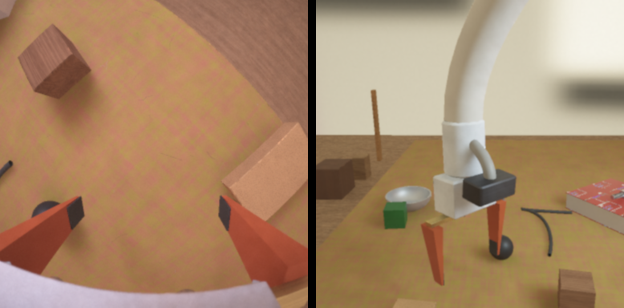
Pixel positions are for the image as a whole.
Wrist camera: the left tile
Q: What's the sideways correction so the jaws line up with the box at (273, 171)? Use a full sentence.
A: The left-right offset of the box at (273, 171) with respect to the end effector is 0.100 meters right.
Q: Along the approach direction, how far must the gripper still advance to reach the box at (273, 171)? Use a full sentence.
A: To be level with the box at (273, 171), the gripper must still advance 0.019 meters.
